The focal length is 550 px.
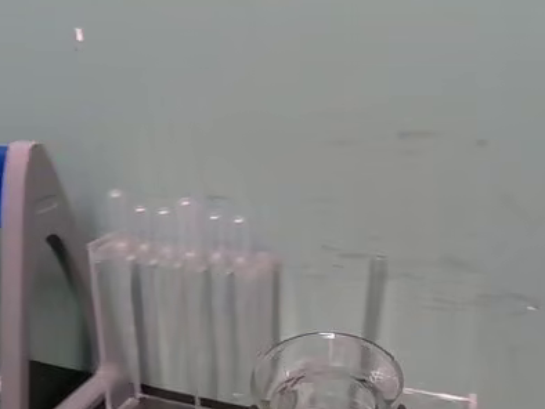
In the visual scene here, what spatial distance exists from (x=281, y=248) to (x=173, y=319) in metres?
0.140

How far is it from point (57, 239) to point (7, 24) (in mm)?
211

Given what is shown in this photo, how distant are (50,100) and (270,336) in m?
0.307

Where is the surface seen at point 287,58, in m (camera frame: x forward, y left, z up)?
(0.446, -0.012, 0.116)

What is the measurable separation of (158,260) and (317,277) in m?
0.139

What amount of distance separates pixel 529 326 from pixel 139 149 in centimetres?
37.6

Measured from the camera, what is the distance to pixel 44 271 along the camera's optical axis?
596mm

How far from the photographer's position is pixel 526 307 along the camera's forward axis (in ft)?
1.392

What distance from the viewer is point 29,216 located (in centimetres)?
45.3

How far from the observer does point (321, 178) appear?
0.460 m

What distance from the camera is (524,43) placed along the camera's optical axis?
38.2cm

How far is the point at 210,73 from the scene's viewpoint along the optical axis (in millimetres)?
473

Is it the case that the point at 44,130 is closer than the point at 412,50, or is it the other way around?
the point at 412,50

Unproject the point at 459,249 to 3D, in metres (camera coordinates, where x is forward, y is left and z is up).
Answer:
(0.432, -0.152, -0.036)

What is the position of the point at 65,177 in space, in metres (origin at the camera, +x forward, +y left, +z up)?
(0.556, 0.205, 0.026)

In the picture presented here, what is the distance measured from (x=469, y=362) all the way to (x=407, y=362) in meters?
0.054

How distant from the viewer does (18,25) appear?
529mm

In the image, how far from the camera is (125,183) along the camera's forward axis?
53.3 cm

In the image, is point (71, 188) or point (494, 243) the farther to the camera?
point (71, 188)

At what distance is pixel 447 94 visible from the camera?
40.9 cm

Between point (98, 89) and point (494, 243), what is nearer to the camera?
point (494, 243)
